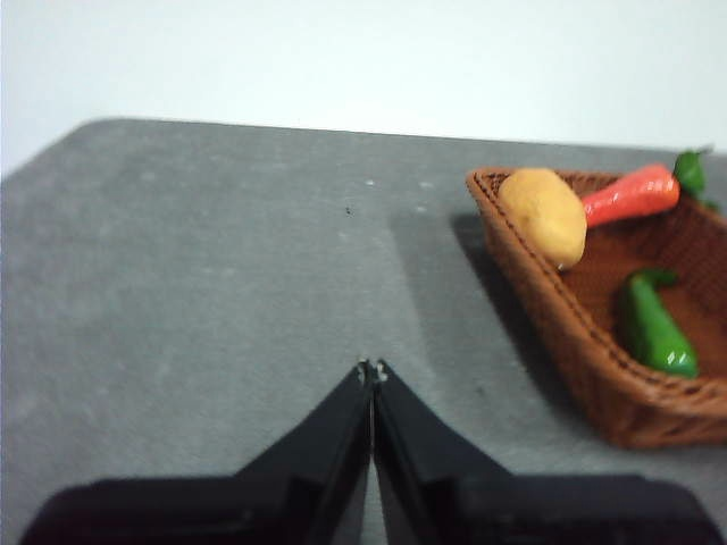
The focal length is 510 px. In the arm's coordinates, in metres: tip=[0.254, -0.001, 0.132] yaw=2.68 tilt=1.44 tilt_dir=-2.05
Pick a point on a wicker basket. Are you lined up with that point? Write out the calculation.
Wicker basket: at (591, 363)
Going straight down, the gripper lands: below the image
Gap right in the image ≈ 0.112 m
Gap up in the image ≈ 0.094 m
Image right, in the arm's axes = (cos(yaw), sin(yaw)) = (cos(2.68), sin(2.68)) = (-0.895, 0.445)
Image up, in the arm's axes = (-sin(yaw), cos(yaw)) = (-0.445, -0.895)
Move = gap right · image right + gap up · image up = 0.112 · (-0.895, 0.445) + 0.094 · (-0.445, -0.895) = (-0.142, -0.034) m
New position = tip + move = (0.254, -0.001) + (-0.142, -0.034) = (0.112, -0.035) m
Distance to move = √((-0.142)² + (-0.034)²) = 0.146 m
Lined up (within 0.02 m)? 0.146 ≥ 0.02, so no
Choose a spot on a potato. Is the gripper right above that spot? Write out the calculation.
Potato: at (545, 215)
Going straight down, the gripper lands: below the image
Gap right in the image ≈ 0.133 m
Gap up in the image ≈ 0.251 m
Image right, in the arm's axes = (cos(yaw), sin(yaw)) = (cos(2.68), sin(2.68)) = (-0.895, 0.445)
Image up, in the arm's axes = (-sin(yaw), cos(yaw)) = (-0.445, -0.895)
Move = gap right · image right + gap up · image up = 0.133 · (-0.895, 0.445) + 0.251 · (-0.445, -0.895) = (-0.231, -0.165) m
New position = tip + move = (0.254, -0.001) + (-0.231, -0.165) = (0.023, -0.166) m
Distance to move = √((-0.231)² + (-0.165)²) = 0.284 m
Lined up (within 0.02 m)? 0.284 ≥ 0.02, so no
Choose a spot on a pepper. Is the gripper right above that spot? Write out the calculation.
Pepper: at (654, 325)
Going straight down, the gripper lands: below the image
Gap right in the image ≈ 0.179 m
Gap up in the image ≈ 0.155 m
Image right, in the arm's axes = (cos(yaw), sin(yaw)) = (cos(2.68), sin(2.68)) = (-0.895, 0.445)
Image up, in the arm's axes = (-sin(yaw), cos(yaw)) = (-0.445, -0.895)
Move = gap right · image right + gap up · image up = 0.179 · (-0.895, 0.445) + 0.155 · (-0.445, -0.895) = (-0.229, -0.059) m
New position = tip + move = (0.254, -0.001) + (-0.229, -0.059) = (0.025, -0.060) m
Distance to move = √((-0.229)² + (-0.059)²) = 0.236 m
Lined up (within 0.02 m)? 0.236 ≥ 0.02, so no
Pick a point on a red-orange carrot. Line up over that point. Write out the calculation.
Red-orange carrot: at (628, 195)
Going straight down, the gripper lands: below the image
Gap right in the image ≈ 0.223 m
Gap up in the image ≈ 0.313 m
Image right, in the arm's axes = (cos(yaw), sin(yaw)) = (cos(2.68), sin(2.68)) = (-0.895, 0.445)
Image up, in the arm's axes = (-sin(yaw), cos(yaw)) = (-0.445, -0.895)
Move = gap right · image right + gap up · image up = 0.223 · (-0.895, 0.445) + 0.313 · (-0.445, -0.895) = (-0.339, -0.181) m
New position = tip + move = (0.254, -0.001) + (-0.339, -0.181) = (-0.085, -0.182) m
Distance to move = √((-0.339)² + (-0.181)²) = 0.384 m
Lined up already (within 0.02 m)? 0.384 ≥ 0.02, so no
